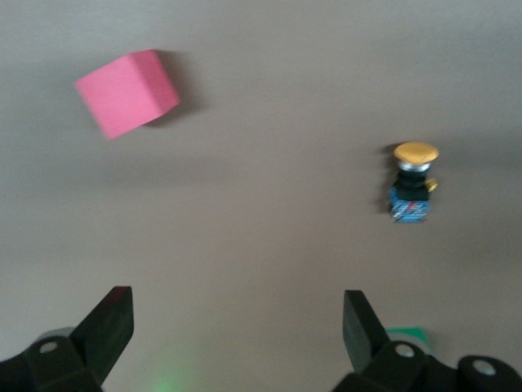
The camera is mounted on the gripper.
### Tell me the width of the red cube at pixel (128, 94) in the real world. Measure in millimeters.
79 mm.

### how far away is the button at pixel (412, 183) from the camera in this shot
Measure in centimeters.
35.9 cm.

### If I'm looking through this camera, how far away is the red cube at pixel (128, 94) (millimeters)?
316 mm.

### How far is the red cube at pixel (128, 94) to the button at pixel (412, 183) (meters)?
0.284 m.

